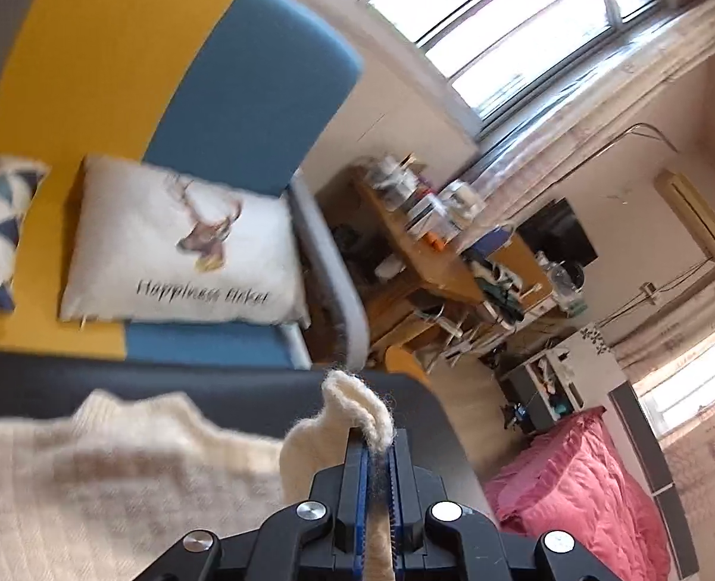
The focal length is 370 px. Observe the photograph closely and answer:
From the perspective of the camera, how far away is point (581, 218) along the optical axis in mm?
2270

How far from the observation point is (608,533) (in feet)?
3.10

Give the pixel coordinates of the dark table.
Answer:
(17, 381)

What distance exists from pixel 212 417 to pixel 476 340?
5.385ft

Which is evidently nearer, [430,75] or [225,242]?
[225,242]

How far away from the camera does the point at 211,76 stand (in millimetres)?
609

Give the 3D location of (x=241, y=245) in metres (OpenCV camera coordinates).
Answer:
(-0.234, -0.095, 0.717)

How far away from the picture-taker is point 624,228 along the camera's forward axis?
239.1 centimetres

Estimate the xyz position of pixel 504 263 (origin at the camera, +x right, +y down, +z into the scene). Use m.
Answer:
(0.890, -0.182, 2.116)

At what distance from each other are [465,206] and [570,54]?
937 mm

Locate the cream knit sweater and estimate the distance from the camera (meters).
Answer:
[77,494], 0.209 meters

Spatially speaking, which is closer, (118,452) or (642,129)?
(118,452)

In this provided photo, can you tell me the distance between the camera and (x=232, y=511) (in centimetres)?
30.6

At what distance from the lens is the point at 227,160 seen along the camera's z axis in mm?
763

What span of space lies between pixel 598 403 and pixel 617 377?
258 millimetres

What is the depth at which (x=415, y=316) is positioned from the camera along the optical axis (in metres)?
1.28

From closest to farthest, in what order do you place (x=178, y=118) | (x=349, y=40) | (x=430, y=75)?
(x=178, y=118), (x=349, y=40), (x=430, y=75)

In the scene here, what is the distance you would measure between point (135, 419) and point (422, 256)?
1029 millimetres

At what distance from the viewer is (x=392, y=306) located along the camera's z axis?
124.7cm
